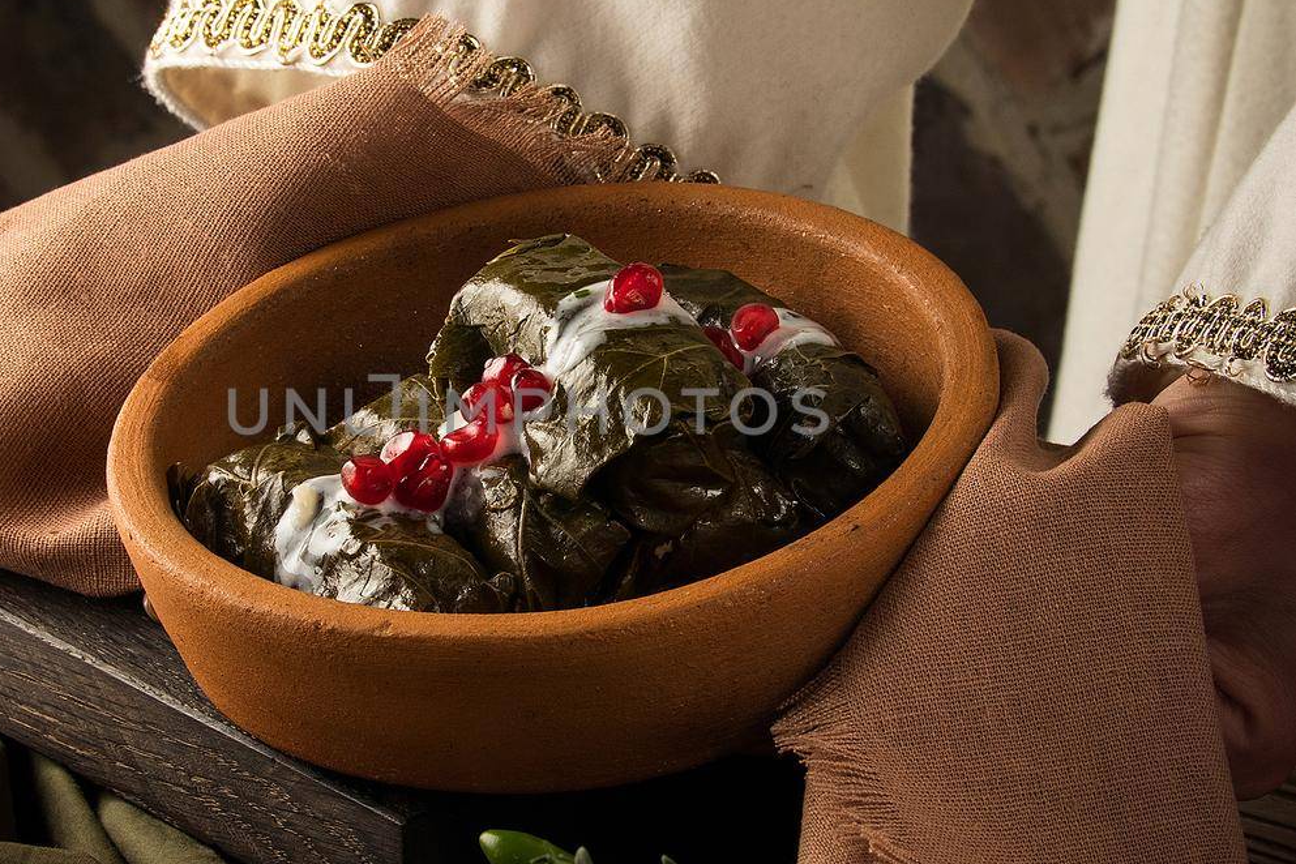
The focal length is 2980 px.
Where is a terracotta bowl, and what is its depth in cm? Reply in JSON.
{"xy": [554, 655], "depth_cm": 65.7}
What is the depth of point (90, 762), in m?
0.80
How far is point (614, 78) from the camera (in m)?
0.90
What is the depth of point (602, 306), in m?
0.75
